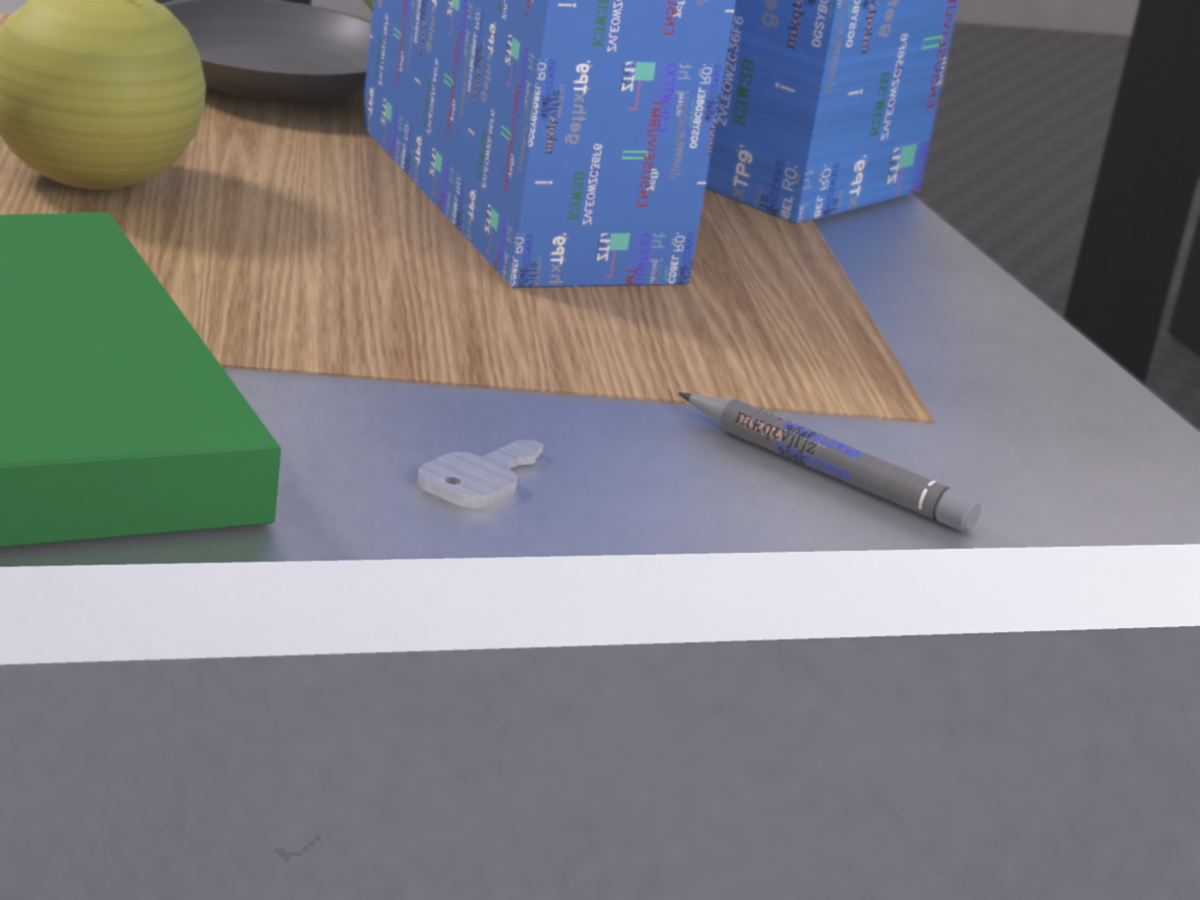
Give the depth of the bowl located at 276,48 relative to the camera.
A. 51.9 cm
B. 85.4 cm
B
Give the depth of the pen located at 841,461 relative to the camera.
A. 57.0 cm
B. 26.5 cm
A
Give the depth of the key located at 477,474 relative to the camera.
A. 54.1 cm
B. 37.1 cm
A
Give the depth of point 555,885 relative to the camera.
A. 25.2 cm
B. 11.7 cm
C. 54.4 cm
A
Give the depth of point 776,173 relative to the camera.
A. 35.8 cm
B. 161.2 cm
C. 342.3 cm
D. 75.9 cm
D
Give the depth of point 742,216 relative to the camera.
A. 35.1 cm
B. 164.6 cm
C. 76.0 cm
D. 356.4 cm
C
